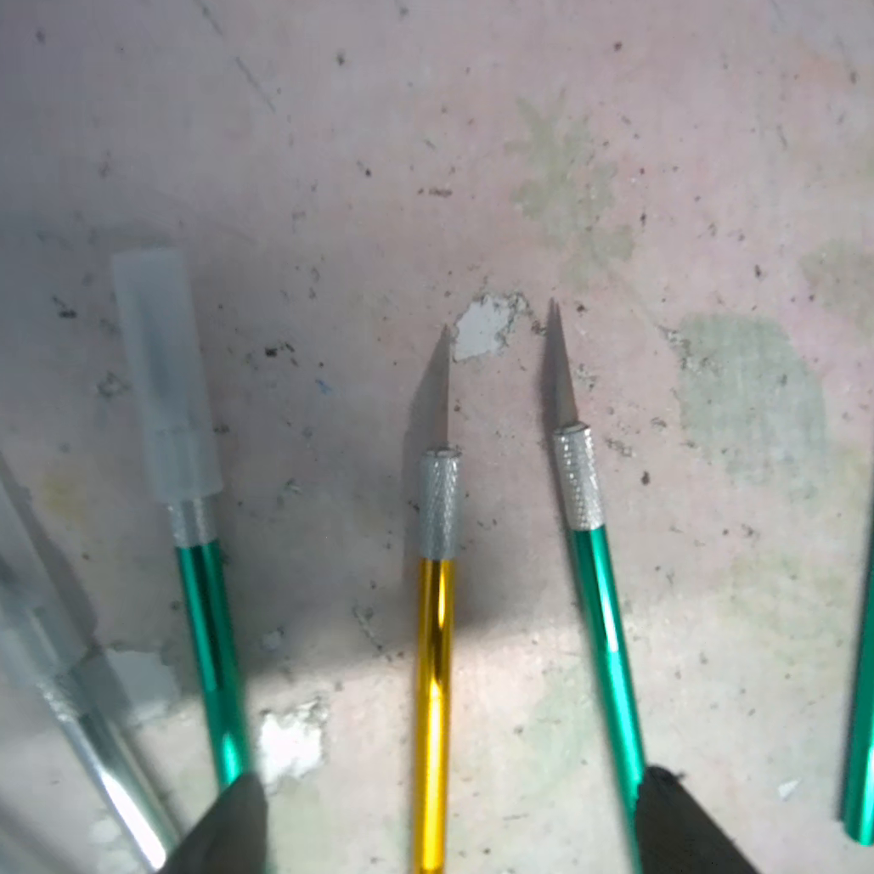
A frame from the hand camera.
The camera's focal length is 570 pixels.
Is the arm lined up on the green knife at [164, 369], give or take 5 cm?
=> no
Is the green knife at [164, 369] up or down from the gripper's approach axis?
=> up
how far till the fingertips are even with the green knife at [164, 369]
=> 1.2 in
